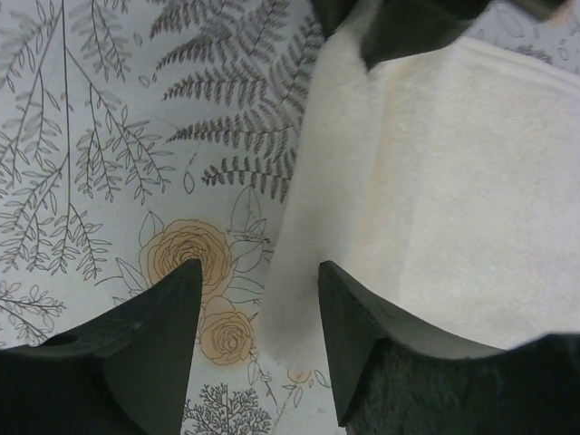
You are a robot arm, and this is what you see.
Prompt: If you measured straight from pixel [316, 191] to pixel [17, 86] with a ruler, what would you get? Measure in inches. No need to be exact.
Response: 5

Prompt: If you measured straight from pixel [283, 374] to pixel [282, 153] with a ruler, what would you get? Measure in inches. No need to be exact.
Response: 4

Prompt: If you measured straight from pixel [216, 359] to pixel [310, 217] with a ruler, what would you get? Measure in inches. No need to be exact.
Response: 3

